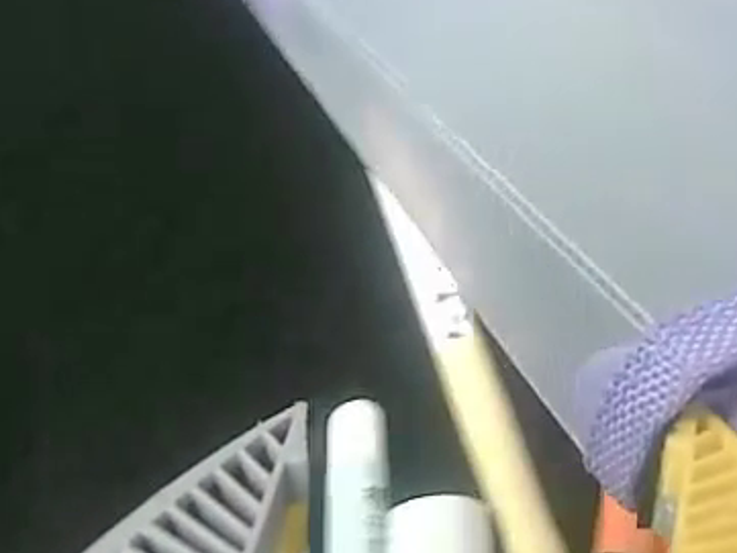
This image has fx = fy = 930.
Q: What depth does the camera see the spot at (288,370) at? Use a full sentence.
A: The camera sees the spot at (288,370) at a depth of 22.7 centimeters.
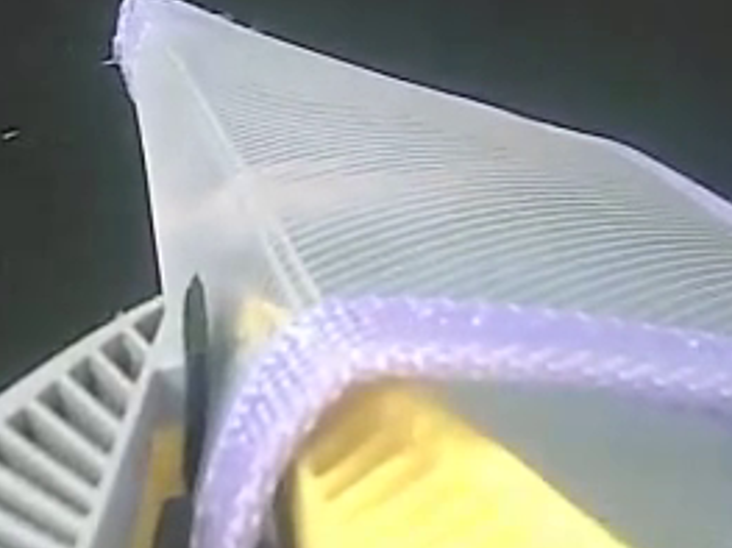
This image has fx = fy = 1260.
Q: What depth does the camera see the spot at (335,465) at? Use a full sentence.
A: The camera sees the spot at (335,465) at a depth of 10.6 centimeters.
